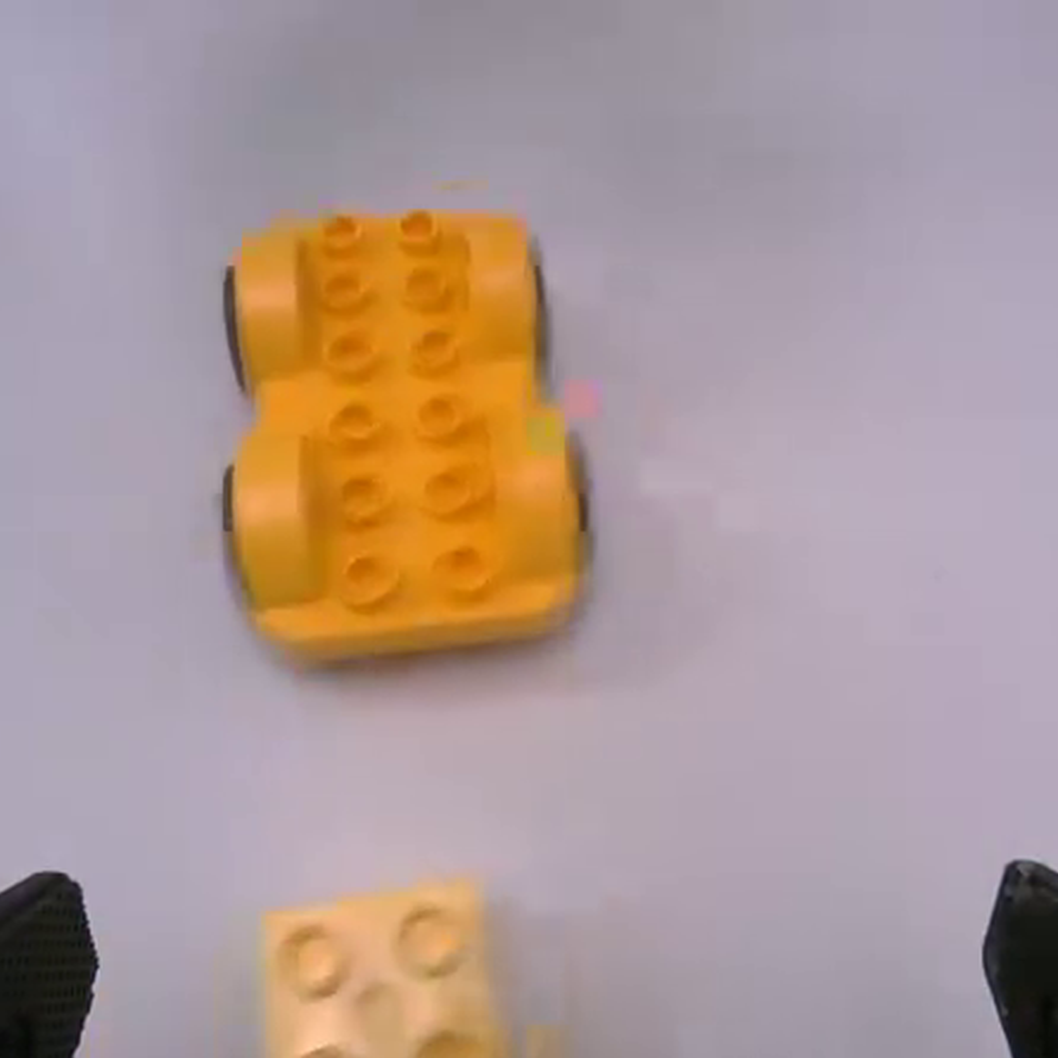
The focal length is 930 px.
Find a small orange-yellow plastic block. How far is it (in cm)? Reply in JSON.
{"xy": [380, 1025], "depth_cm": 12.6}
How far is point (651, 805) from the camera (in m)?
0.161
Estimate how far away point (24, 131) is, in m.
0.233
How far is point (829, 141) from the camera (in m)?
0.247
